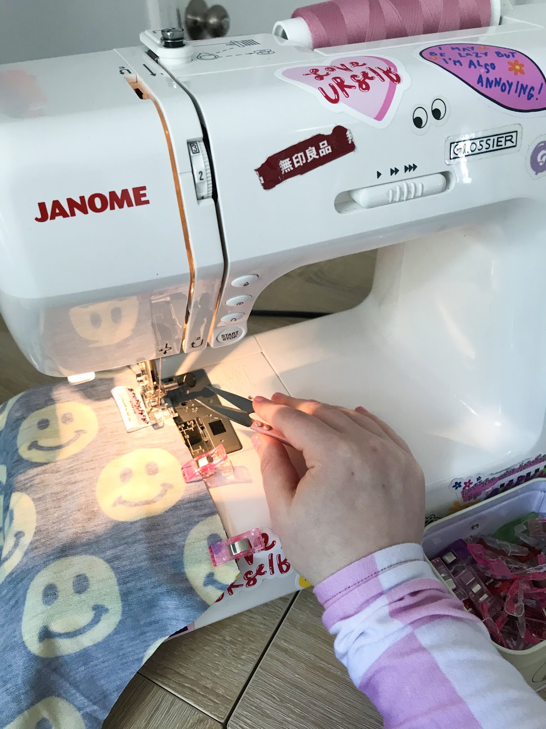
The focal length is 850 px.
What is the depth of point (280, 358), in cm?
54.2
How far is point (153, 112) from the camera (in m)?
0.349
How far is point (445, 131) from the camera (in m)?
0.386
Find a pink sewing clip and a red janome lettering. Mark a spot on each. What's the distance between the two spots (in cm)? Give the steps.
Pink sewing clip: pixel (236, 546), depth ≈ 42.8 cm
Red janome lettering: pixel (93, 204), depth ≈ 34.1 cm
Difference across the image ≈ 16.5 cm
Depth difference = 42.8 - 34.1 = 8.7 cm
Straight-line distance = √(difference across the image² + depth difference²) = √(16.5² + 8.7²) = 18.7 cm
